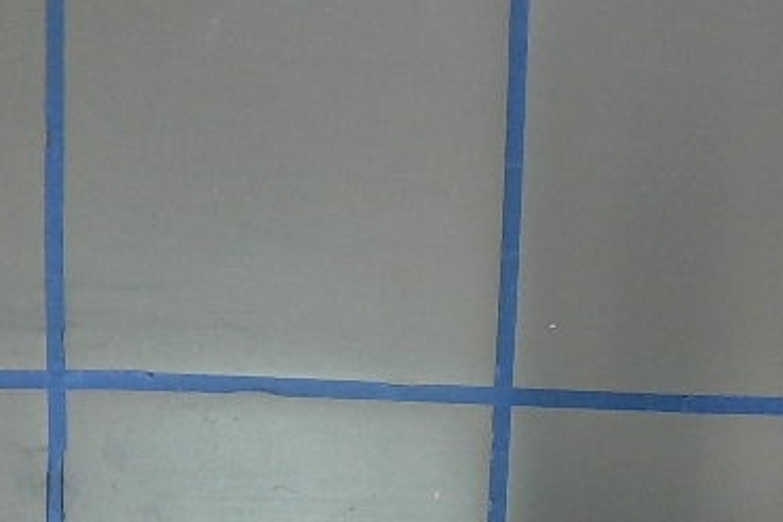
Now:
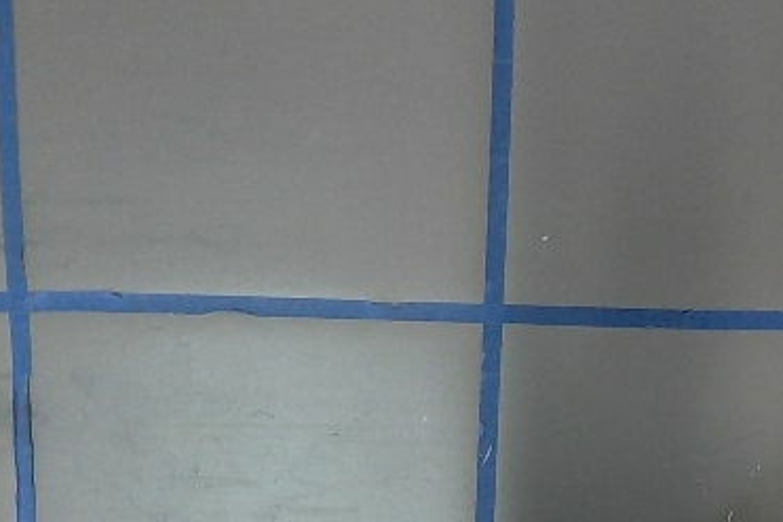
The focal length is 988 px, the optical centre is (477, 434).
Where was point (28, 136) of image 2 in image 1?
[73, 227]
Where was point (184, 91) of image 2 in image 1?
[219, 189]
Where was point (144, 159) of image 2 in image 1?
[180, 250]
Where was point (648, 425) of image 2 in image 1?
[649, 504]
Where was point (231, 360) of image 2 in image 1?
[254, 437]
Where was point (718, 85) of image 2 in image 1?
[713, 189]
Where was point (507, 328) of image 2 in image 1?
[515, 410]
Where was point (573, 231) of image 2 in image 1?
[578, 320]
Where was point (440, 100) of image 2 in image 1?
[456, 199]
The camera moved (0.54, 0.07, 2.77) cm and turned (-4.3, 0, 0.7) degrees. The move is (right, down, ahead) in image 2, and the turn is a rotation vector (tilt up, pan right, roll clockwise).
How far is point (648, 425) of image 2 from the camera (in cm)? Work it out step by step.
Match in image 1: (649, 504)
Lens distortion: small
Without the rotation = (649, 504) rotated by (4.3, 0, -0.7) degrees = (649, 428)
Parallax in y = 428 - 425 = 3 px, too small to triangulate
Depth ≈ 50.3 cm
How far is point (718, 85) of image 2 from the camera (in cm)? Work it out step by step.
Match in image 1: (713, 189)
Lens distortion: small
Without the rotation = (713, 189) rotated by (4.3, 0, -0.7) degrees = (715, 106)
Parallax in y = 106 - 85 = 21 px
Pixels from centre = 106 - 434 = -328 px
Depth = (focal length * move down - pixels from centre * move ahead) / parallax = (988 * 0.07 - (-328) * 2.77) / 21 = (69.16 - (-908.56)) / 21 = 977.72 / 21 = 46.6 cm
